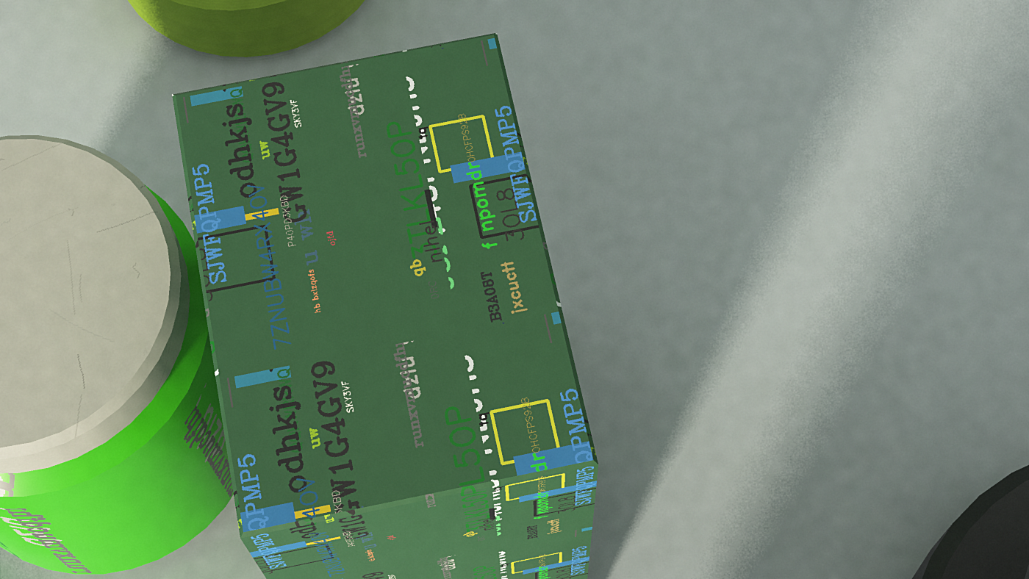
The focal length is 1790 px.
[INFO] distance from the surface at (581, 344) to the box at (387, 322): 168 mm
[INFO] extra camera distance the surface at (984, 565) compared to the surface at (257, 363): 104 mm
[INFO] sensor-to-box at (387, 322) distance: 344 mm
[INFO] the surface at (581, 344) distance from lens: 506 mm
[INFO] real distance the surface at (91, 312) to the surface at (984, 565): 226 mm
[INFO] distance camera to the surface at (62, 516): 424 mm
